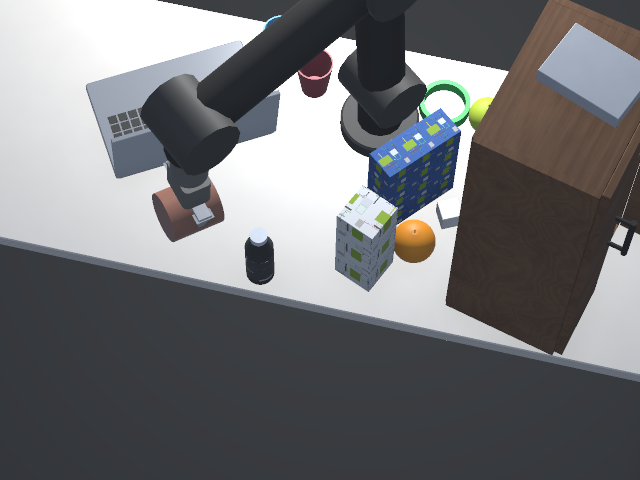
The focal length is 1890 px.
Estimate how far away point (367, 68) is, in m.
3.205
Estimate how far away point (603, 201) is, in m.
2.751
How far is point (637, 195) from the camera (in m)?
3.253
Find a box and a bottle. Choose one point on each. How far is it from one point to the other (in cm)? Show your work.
Box: at (416, 164), depth ≈ 320.3 cm
Bottle: at (259, 257), depth ≈ 321.9 cm
Offset across the image ≈ 31.0 cm
Depth offset = 321.9 - 320.3 = 1.6 cm
Total distance = sqrt(offset across the image^2 + depth offset^2) = sqrt(31.0^2 + 1.6^2) = 31.0 cm
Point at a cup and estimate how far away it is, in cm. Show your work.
Pixel: (316, 75)
Edges: (302, 89), (332, 65)
Size in pixels = sqrt((332 - 302)^2 + (89 - 65)^2) = 38 px
Physical size ≈ 7.1 cm
Depth = focal length * physical size / size in pixels = 1890 * 7.1 / 38 = 353.1 cm
